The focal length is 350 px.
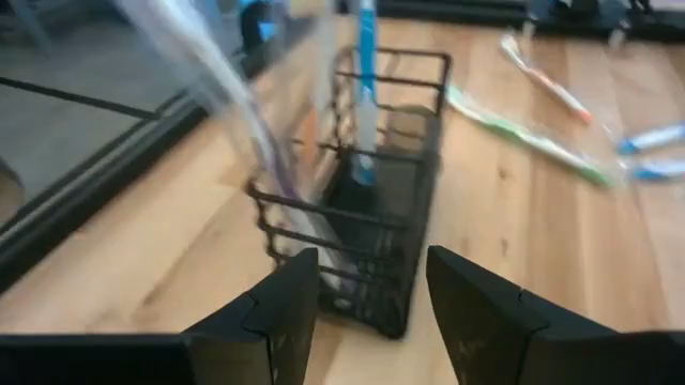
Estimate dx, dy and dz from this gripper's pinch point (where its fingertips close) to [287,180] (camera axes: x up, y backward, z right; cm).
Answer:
(2.6, -3.5, -3.4)

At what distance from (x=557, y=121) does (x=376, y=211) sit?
0.742 ft

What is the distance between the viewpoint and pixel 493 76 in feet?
1.335

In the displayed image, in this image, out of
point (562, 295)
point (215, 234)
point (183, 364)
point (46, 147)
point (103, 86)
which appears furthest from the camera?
point (103, 86)

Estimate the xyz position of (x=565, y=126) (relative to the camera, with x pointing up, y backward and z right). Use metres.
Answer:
(0.067, -0.334, 0.215)

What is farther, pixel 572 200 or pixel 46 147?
pixel 46 147

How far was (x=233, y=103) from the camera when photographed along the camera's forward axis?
0.398 ft

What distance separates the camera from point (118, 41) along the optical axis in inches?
107.48

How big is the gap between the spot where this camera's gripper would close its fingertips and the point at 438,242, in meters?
0.149

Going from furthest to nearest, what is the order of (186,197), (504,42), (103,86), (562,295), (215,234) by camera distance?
(103,86) → (504,42) → (186,197) → (215,234) → (562,295)

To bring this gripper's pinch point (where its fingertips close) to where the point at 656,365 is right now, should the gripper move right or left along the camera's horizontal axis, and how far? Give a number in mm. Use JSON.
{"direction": "right", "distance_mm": 24}

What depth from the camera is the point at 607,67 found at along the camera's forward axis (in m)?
0.410

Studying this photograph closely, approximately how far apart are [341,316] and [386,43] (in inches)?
15.97

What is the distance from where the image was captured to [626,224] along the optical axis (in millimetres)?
250

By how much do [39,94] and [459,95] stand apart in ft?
9.269

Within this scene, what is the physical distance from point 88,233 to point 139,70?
260.3 centimetres

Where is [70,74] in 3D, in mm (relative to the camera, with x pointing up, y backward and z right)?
(847, -2384, -1911)

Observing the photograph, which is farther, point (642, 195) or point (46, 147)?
point (46, 147)

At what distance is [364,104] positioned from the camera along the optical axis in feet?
0.800

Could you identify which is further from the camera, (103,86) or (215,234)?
(103,86)

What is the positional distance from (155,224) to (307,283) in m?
0.233

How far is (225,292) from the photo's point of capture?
0.227m

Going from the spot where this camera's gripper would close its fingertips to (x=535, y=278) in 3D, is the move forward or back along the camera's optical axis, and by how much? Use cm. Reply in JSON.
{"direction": "forward", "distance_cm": 11.4}

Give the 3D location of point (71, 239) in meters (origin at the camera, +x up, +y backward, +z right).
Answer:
(-0.033, -0.263, -0.210)

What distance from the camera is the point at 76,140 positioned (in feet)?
6.027

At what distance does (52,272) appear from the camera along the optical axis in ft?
0.796

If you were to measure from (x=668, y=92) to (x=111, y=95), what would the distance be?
259.0 cm
